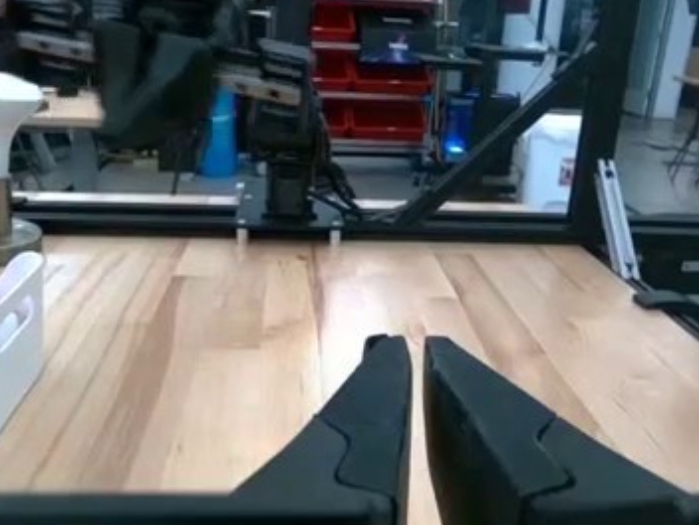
Not the pixel distance, the real one: how far is the spot at [336, 16] from the spot at [110, 134] (cm)?
394.5
The spot at [110, 134] nearer to the lens than the spot at [350, 124]?
yes
How do the spot at [58, 229] and the spot at [688, 92] compare, which is closer to the camera?
spot at [58, 229]
i need the depth for the spot at [336, 16]
In cm, please.
399.5
Find the distance between the spot at [191, 390] and the camera. In cm, please.
44.5
Say the depth of the spot at [483, 253]. In cm, please.
74.3
